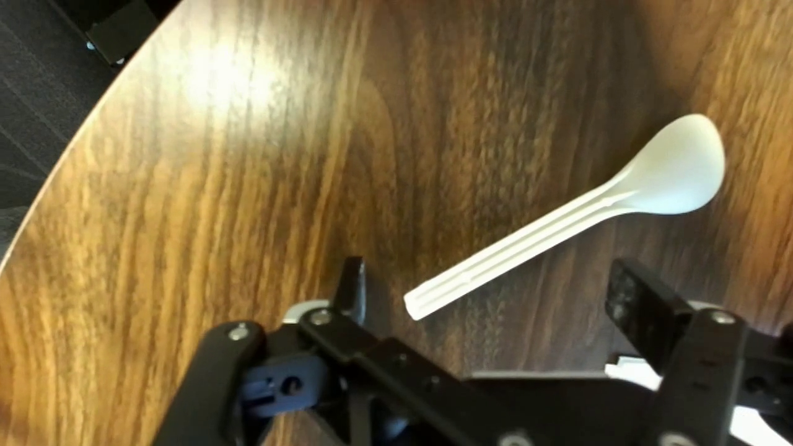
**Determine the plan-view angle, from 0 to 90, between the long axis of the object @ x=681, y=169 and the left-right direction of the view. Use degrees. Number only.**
25

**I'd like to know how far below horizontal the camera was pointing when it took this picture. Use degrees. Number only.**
73

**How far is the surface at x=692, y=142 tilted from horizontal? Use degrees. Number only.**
17

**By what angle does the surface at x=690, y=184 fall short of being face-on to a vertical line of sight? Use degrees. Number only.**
8

